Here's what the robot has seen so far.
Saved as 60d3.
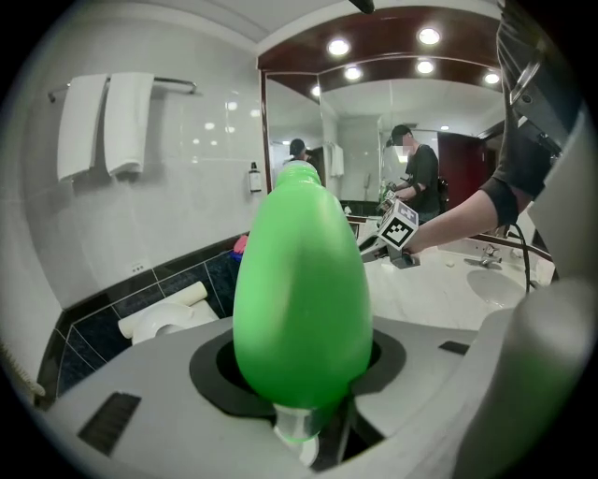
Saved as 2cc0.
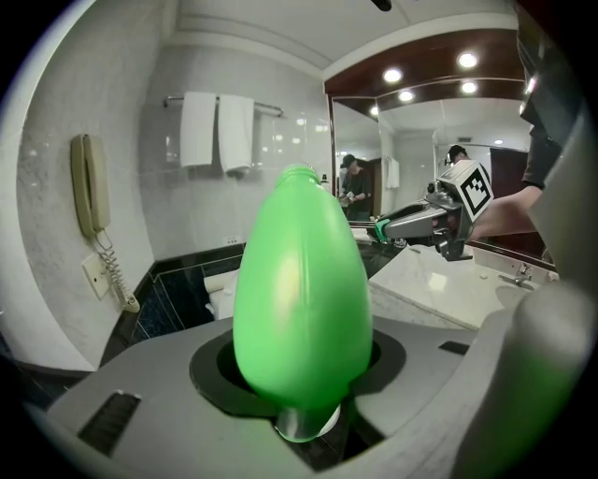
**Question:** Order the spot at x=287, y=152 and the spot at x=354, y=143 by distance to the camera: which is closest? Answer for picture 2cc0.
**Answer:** the spot at x=287, y=152

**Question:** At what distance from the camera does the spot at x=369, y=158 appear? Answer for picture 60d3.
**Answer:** 178.9 centimetres

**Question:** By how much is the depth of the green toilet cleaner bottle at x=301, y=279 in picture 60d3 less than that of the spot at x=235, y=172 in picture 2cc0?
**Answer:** 58.7 centimetres

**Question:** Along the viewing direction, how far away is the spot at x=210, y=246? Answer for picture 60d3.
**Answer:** 62.8 centimetres

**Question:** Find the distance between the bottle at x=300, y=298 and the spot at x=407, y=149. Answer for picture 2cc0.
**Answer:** 269.3 centimetres

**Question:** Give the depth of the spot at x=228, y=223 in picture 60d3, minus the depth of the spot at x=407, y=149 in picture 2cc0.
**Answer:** -92.2 centimetres

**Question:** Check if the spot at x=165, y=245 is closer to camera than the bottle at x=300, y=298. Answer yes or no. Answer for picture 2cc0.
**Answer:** no

